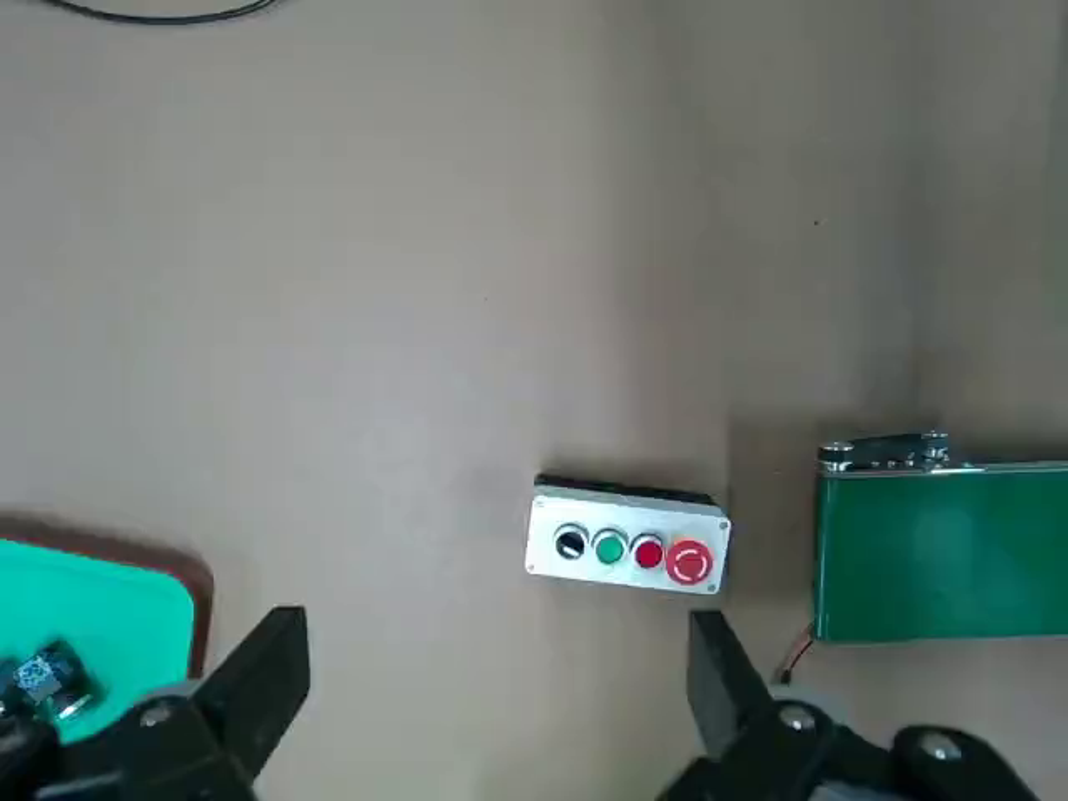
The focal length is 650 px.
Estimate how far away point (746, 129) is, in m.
0.558
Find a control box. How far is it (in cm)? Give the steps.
Pixel: (598, 533)
Edge pixels: (529, 523), (726, 547)
Span in pixels = √((726 − 529)² + (547 − 523)²) = 198 px
Actual span ≈ 17.0 cm
Distance from the camera = focal length × actual span / span in pixels = 650 × 17.0 / 198 = 55.8 cm
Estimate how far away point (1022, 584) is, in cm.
56.2
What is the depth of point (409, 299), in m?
0.586
